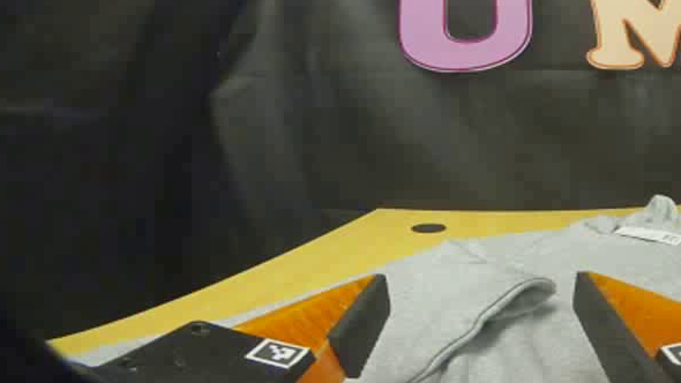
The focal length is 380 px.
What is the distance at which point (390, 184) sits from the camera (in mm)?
706

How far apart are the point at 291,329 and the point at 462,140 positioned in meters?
0.596

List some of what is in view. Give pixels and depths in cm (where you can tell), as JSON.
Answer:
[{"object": "white label", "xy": [649, 235]}, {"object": "wooden table", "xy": [302, 273], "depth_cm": 39.1}, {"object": "grey sweatshirt", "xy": [672, 273]}]

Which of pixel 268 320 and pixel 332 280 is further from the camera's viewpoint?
pixel 332 280

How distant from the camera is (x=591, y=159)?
1.796 feet

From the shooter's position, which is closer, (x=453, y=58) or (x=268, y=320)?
(x=268, y=320)

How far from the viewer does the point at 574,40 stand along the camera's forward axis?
50.4 cm

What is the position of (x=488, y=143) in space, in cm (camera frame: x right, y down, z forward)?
(26.3, -9.6, 61.5)

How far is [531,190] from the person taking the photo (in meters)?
0.603

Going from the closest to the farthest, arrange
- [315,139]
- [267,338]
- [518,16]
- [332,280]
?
[267,338] → [332,280] → [518,16] → [315,139]

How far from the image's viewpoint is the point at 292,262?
0.429 meters

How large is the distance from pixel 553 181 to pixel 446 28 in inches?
15.06

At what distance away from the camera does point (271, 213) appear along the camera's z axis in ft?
2.506

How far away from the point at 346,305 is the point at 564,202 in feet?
2.006

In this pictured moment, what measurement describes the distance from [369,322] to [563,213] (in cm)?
58.3

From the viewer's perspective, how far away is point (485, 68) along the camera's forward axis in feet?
1.902

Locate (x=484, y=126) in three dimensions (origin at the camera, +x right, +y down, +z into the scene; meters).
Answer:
(0.254, -0.132, 0.611)

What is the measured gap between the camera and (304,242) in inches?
30.22
